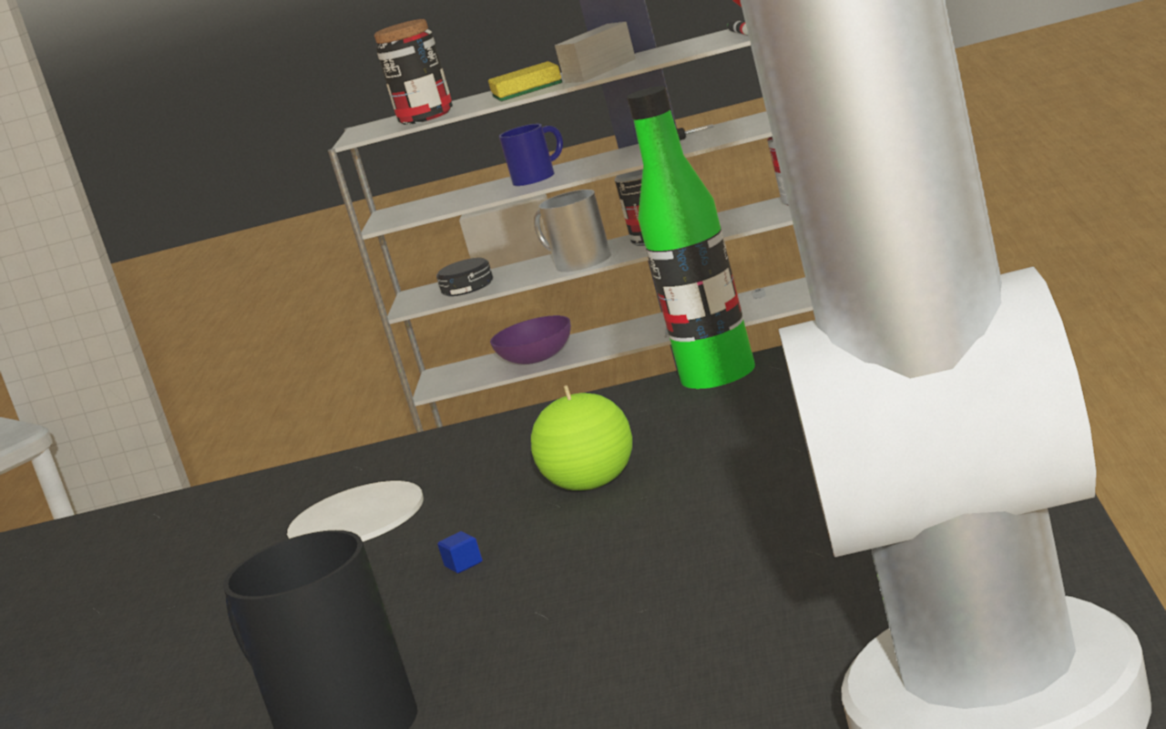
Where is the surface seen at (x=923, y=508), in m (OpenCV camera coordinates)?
(0.146, 0.062, 0.784)

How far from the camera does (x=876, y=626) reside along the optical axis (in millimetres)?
993

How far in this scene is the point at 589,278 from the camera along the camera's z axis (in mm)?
4309

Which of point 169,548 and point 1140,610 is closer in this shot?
point 1140,610

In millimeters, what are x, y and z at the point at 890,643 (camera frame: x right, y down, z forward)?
(152, 138, 900)

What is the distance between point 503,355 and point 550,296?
4.645 ft

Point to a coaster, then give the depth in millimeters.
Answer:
(362, 510), 1354 millimeters

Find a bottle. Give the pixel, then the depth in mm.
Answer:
[687,253], 1384 mm

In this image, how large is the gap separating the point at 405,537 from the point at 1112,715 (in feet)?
1.99

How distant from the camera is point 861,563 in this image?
3.507 feet

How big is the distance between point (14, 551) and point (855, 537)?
0.91m

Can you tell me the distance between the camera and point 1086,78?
487.4cm

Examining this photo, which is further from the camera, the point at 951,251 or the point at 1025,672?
the point at 1025,672

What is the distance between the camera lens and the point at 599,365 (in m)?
3.68

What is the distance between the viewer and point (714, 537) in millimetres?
1157

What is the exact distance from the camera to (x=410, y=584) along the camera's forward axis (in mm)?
1213

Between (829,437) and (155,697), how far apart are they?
1.841 ft

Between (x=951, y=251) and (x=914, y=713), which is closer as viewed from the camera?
(x=951, y=251)

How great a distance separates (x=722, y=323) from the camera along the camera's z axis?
1.41 m
